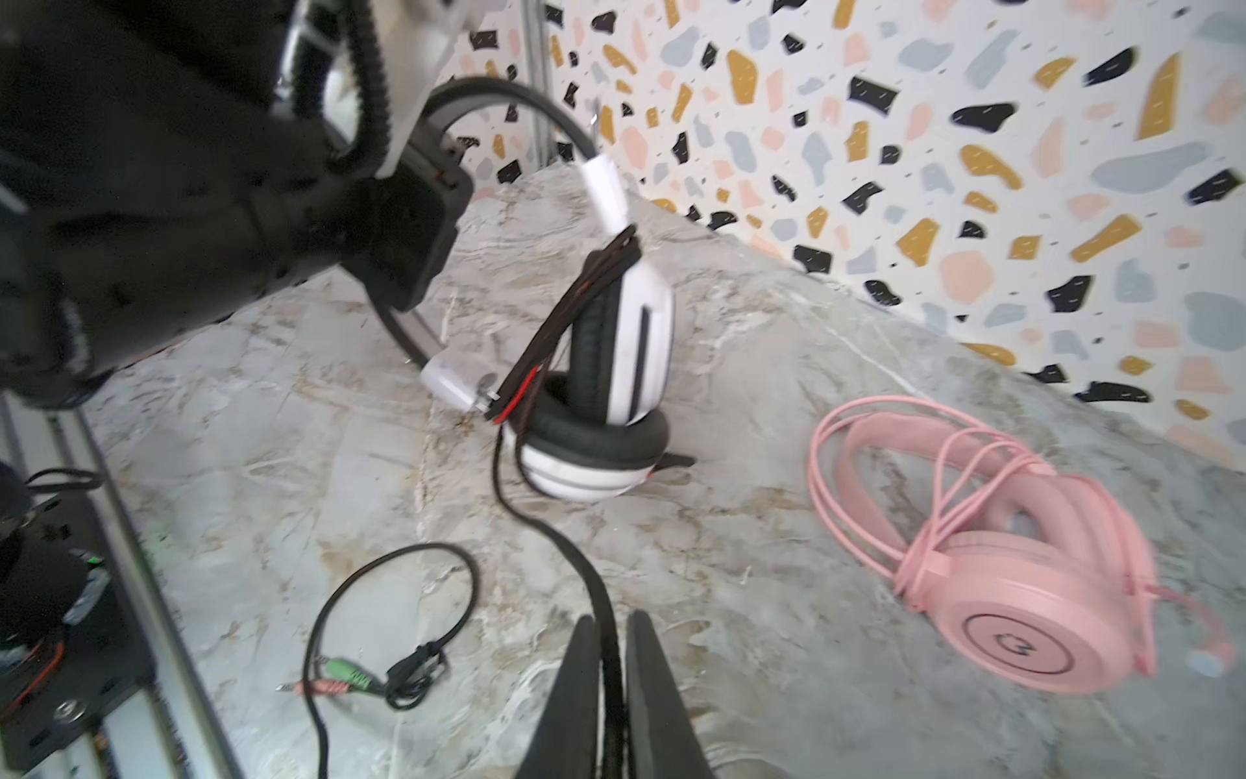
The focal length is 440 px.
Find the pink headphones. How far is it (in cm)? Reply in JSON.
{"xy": [1040, 607], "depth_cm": 25.4}
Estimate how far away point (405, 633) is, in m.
0.321
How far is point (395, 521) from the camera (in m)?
0.373
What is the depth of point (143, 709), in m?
0.290
